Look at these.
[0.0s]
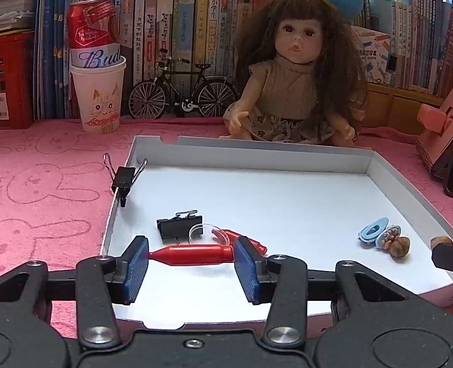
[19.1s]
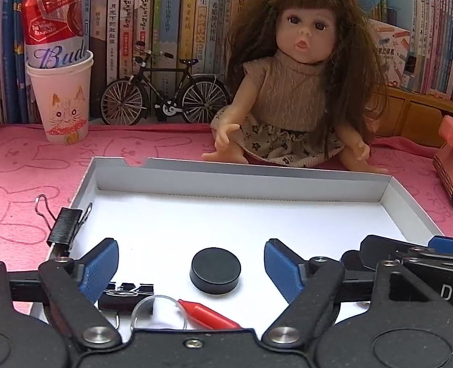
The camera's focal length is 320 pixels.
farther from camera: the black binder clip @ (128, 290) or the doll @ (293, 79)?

doll

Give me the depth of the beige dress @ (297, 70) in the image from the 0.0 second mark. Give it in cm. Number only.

40.2

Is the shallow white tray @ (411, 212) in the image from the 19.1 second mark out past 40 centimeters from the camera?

no

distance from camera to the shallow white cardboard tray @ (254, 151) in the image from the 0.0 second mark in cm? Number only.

35.3

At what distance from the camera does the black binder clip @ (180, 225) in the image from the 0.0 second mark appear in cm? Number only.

23.8

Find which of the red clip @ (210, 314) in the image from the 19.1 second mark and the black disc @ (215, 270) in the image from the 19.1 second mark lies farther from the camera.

black disc

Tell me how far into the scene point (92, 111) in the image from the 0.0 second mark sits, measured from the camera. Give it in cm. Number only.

38.1

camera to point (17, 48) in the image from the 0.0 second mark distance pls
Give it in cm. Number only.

33.6

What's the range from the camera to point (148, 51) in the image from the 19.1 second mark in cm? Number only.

36.5

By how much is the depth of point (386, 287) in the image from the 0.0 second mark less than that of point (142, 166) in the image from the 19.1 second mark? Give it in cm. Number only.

18.0

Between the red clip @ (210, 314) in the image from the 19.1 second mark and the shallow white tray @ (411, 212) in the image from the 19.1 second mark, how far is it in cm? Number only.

22.0

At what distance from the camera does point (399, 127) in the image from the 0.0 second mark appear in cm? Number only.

55.2

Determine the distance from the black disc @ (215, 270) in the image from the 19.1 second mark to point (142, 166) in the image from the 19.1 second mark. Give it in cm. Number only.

11.5

